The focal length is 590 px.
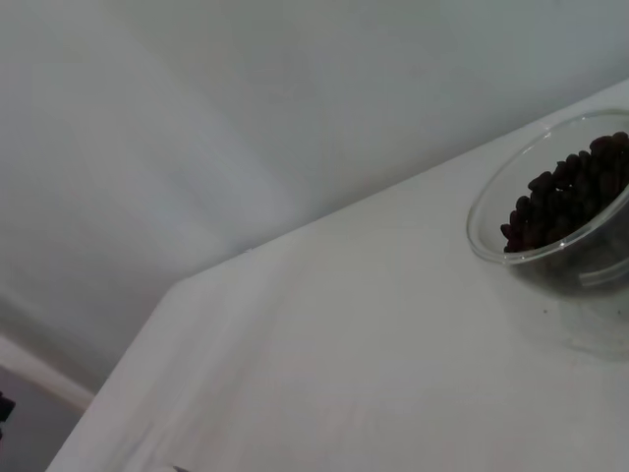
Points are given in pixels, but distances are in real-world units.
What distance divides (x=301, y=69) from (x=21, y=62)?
335mm

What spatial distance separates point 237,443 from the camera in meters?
0.488

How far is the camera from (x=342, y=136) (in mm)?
573

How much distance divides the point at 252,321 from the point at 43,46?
357mm

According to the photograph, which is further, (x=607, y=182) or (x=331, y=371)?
(x=331, y=371)

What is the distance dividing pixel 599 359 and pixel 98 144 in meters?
0.617

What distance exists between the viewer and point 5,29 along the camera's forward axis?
0.620 meters

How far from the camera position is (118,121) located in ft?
2.218

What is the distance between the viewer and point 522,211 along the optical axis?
0.944 feet

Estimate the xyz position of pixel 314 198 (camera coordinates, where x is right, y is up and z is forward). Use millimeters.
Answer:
(-8, 44, 663)

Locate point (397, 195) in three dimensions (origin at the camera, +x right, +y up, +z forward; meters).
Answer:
(0.073, 0.041, 0.570)

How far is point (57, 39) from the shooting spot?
0.606m

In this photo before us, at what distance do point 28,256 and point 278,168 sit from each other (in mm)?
647

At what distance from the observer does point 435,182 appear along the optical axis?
527 millimetres

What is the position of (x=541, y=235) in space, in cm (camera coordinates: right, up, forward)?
(10.0, 0.1, 27.2)

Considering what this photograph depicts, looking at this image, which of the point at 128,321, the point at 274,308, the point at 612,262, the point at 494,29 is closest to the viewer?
the point at 612,262

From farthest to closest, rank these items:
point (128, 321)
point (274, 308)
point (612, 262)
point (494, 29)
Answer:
point (128, 321) → point (274, 308) → point (494, 29) → point (612, 262)

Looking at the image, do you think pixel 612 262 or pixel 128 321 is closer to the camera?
pixel 612 262

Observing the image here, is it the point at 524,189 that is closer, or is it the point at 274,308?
the point at 524,189

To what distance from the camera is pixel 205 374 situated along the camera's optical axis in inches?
24.97

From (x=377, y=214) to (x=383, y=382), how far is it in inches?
8.36

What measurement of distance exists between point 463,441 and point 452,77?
0.952 feet

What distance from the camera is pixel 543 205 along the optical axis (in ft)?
0.940
